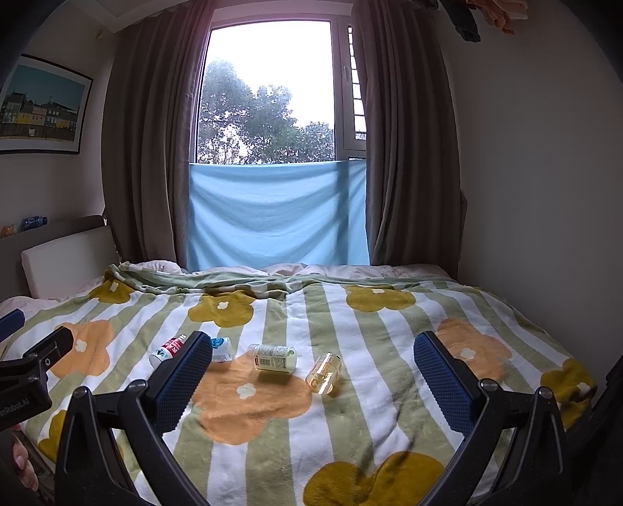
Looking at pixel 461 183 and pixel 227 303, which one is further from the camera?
pixel 461 183

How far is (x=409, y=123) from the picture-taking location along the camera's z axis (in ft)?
3.382

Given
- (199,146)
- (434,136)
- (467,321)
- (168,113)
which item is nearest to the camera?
(467,321)

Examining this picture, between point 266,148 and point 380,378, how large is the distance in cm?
127.4

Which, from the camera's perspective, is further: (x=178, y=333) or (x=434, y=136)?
(x=434, y=136)

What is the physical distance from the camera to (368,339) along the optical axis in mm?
623

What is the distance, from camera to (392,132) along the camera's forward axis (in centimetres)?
102.7

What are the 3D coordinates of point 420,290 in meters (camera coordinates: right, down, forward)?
(0.425, 0.094, 0.865)

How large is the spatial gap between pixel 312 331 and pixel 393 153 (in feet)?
3.105

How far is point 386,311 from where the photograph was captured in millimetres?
716

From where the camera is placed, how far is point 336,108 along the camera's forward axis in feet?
3.851

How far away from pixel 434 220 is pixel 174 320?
1.320 metres

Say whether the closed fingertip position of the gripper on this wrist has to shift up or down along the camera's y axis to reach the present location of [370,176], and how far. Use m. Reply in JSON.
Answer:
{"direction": "up", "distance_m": 0.504}

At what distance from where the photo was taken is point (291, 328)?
0.693 metres

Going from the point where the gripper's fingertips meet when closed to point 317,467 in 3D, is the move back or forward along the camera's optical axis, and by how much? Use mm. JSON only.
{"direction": "forward", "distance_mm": 152}

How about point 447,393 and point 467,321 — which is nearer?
point 447,393

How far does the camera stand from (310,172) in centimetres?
127.5

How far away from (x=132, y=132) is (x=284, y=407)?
4.729 feet

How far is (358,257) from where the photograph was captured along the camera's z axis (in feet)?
4.695

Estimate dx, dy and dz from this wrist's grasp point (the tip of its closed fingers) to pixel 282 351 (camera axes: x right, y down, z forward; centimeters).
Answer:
(-6.5, 15.0, 36.9)

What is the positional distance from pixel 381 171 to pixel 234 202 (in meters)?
0.818

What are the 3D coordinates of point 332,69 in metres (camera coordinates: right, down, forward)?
(0.124, -1.191, 1.080)

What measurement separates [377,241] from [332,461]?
1.095 meters

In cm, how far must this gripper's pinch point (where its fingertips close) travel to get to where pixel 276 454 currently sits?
32.6

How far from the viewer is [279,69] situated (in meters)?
1.088

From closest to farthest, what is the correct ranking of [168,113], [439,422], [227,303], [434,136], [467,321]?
1. [439,422]
2. [467,321]
3. [227,303]
4. [168,113]
5. [434,136]

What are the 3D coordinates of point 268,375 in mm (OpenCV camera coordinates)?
(-98, 250, 502)
